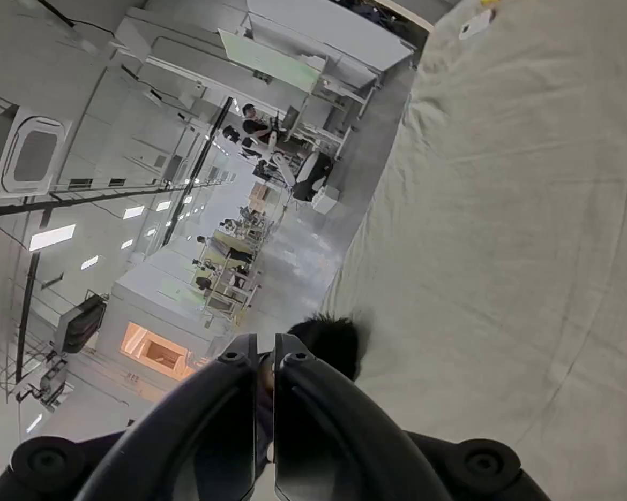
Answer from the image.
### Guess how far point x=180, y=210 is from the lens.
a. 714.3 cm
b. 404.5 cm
a

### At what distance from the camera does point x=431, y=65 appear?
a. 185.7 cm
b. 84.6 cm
b

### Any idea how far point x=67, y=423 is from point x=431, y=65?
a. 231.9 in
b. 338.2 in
b

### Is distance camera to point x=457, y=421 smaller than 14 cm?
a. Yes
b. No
b

